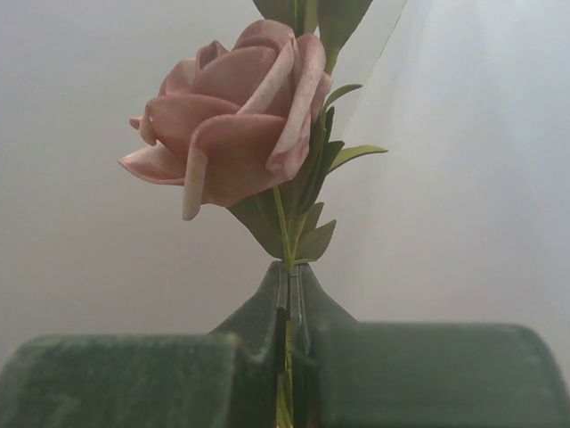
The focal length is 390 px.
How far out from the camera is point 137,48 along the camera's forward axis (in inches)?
20.03

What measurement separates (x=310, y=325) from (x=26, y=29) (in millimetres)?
549

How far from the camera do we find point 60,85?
1.629 feet

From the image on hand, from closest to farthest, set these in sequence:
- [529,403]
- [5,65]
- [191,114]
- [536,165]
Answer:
1. [529,403]
2. [191,114]
3. [536,165]
4. [5,65]

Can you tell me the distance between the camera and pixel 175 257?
0.64m

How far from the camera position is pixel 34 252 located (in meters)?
0.56

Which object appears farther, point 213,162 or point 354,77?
point 354,77

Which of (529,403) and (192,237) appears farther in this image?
(192,237)

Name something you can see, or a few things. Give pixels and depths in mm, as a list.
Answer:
- dusty-pink rose (229, 125): 85 mm

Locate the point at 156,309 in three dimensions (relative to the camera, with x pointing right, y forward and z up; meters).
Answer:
(-0.221, 0.667, -0.165)

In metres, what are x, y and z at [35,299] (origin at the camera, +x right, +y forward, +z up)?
(-0.380, 0.592, -0.130)

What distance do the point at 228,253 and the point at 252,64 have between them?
597 millimetres

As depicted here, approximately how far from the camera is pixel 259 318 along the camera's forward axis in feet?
0.29

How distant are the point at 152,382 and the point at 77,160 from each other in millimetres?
582

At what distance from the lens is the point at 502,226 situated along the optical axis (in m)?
0.32

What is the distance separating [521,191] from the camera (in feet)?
1.00

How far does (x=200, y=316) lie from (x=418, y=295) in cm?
43.6

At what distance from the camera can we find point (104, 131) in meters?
0.54
